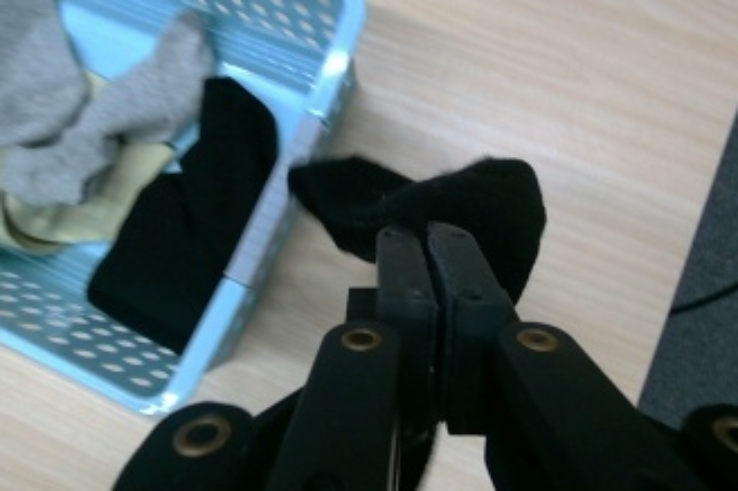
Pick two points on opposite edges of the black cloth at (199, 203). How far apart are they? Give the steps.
Actual size ≈ 14.6 cm
Edges: (130, 325), (257, 102)
Apparent size = √((257 - 130)² + (325 - 102)²) = 257 px
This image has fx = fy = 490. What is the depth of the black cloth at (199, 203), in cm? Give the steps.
Distance from the camera = focal length · actual size / apparent size = 490 · 14.6 / 257 = 27.8 cm
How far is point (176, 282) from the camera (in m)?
0.266
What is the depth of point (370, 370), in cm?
6.4
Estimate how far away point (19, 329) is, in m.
0.217
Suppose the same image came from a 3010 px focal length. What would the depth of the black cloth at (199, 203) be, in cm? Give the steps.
Distance from the camera = focal length · actual size / apparent size = 3010 · 14.6 / 257 = 171.0 cm
